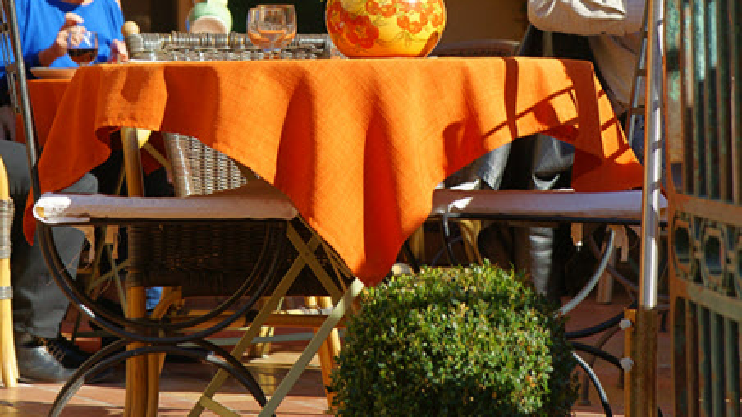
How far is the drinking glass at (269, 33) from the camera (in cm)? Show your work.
Edges: (272, 4), (272, 56)
Actual size ~ 11.8 cm
Size in pixels = 56 - 4 = 52 px
Focal length ~ 3790 px
Depth = focal length * actual size / size in pixels = 3790 * 11.8 / 52 = 860.0 cm
